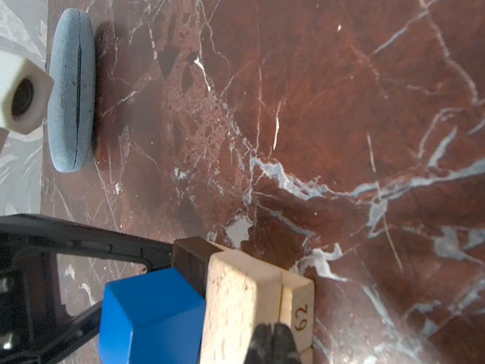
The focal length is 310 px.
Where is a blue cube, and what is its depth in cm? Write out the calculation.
Pixel: (152, 305)
Opposite edges: (99, 351), (204, 300)
Size in pixels = √((204 - 99)² + (351 - 300)²) = 117 px
Physical size ≈ 4.5 cm
Depth = focal length × physical size / size in pixels = 310 × 4.5 / 117 = 11.9 cm
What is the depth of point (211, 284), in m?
0.125
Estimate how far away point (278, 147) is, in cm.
14.1
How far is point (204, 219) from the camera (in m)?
0.182
